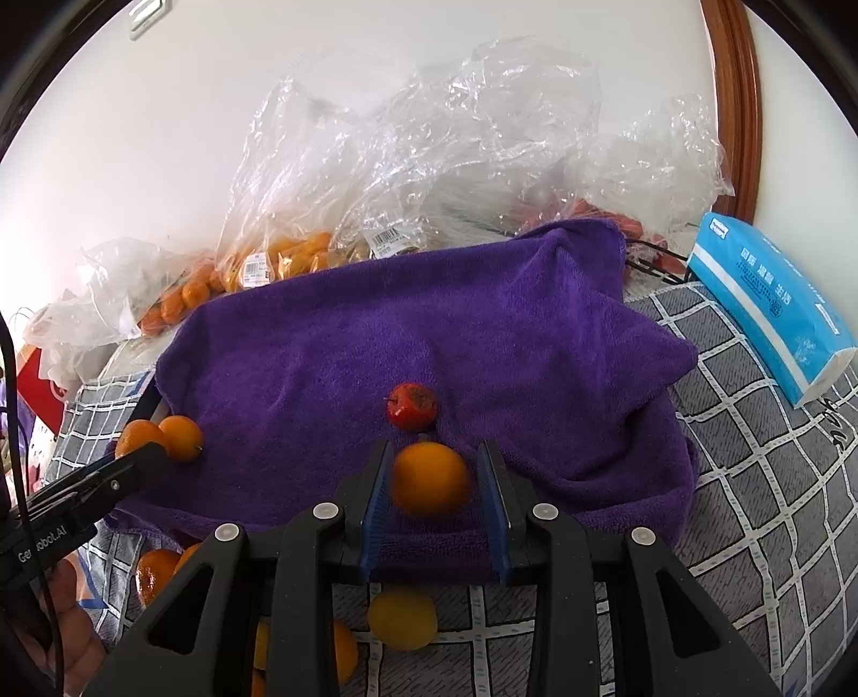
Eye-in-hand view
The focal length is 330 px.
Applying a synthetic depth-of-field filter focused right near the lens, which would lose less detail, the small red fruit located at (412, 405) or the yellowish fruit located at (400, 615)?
the yellowish fruit
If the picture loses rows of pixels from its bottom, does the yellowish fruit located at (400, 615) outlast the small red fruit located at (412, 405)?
no
